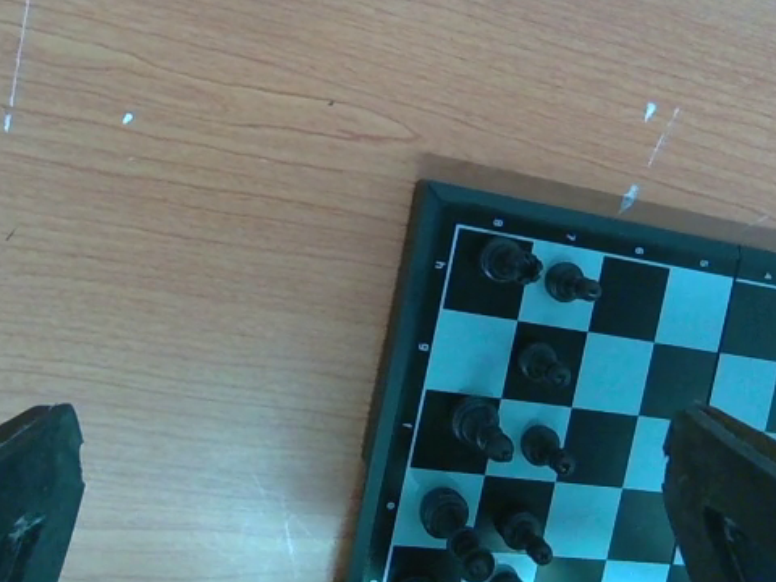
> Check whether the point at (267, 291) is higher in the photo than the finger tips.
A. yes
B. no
A. yes
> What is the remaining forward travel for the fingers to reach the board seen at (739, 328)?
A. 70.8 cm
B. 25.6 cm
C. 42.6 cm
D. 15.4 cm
D. 15.4 cm
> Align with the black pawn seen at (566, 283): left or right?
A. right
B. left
A. right
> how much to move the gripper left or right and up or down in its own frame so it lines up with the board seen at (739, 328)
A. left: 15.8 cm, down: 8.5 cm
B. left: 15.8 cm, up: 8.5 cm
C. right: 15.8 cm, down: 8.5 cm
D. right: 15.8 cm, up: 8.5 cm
C. right: 15.8 cm, down: 8.5 cm
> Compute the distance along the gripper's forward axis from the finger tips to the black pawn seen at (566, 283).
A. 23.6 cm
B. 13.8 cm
B. 13.8 cm
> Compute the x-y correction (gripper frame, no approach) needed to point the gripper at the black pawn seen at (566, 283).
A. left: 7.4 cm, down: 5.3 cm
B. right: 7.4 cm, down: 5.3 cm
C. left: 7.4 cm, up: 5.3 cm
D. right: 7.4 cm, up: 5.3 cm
B. right: 7.4 cm, down: 5.3 cm
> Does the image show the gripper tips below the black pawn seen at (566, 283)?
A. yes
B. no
A. yes
